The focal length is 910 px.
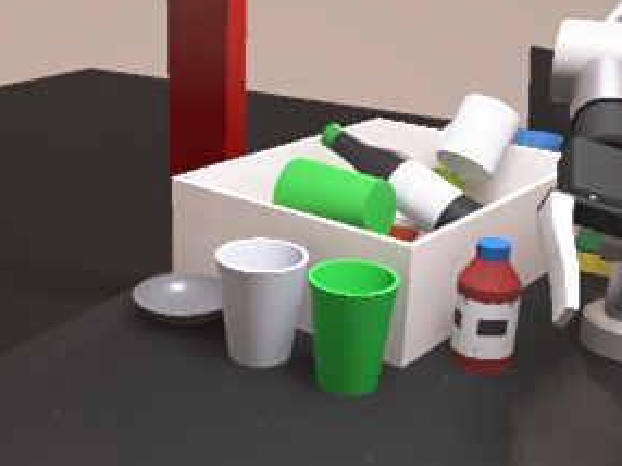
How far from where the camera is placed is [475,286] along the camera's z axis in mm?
823

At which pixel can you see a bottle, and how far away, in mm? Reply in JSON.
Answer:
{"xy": [486, 310], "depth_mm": 824}

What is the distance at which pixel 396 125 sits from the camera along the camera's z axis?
1256 millimetres

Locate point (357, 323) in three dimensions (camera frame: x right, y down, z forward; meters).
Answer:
(0.039, 0.076, 0.763)

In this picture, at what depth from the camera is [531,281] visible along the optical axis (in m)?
1.057

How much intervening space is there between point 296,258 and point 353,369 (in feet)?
0.414

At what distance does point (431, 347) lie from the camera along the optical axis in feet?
2.915

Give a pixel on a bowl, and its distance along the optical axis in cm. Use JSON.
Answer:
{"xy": [181, 299], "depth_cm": 95.9}

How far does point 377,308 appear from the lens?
76.2cm

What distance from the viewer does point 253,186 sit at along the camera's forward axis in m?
1.082

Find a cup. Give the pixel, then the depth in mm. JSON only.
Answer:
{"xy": [336, 194], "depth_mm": 931}

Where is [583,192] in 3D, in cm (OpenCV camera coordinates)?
(18.1, -2.6, 62.0)

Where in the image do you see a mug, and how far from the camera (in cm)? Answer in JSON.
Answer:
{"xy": [477, 138], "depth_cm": 109.1}

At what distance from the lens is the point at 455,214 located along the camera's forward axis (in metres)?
0.996

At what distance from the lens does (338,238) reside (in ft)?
2.809

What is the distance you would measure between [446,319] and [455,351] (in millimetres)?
52
